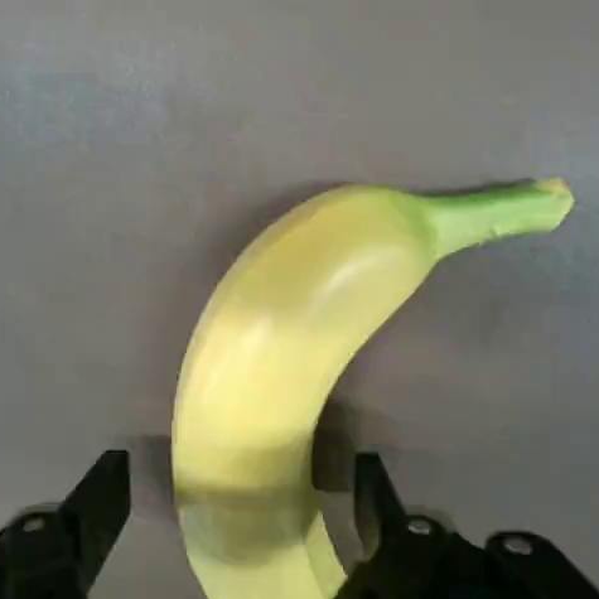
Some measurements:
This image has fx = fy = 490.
Input: Determine the displacement, expressed in the gripper frame, that brings the fingertips to the banana @ x=280, y=328. Use inches. A rough figure will do. Use a full sentence.
Output: The move that takes the tool tip to the banana @ x=280, y=328, in its own frame, is 0 inches to the right, 2 inches up and 1 inch back.
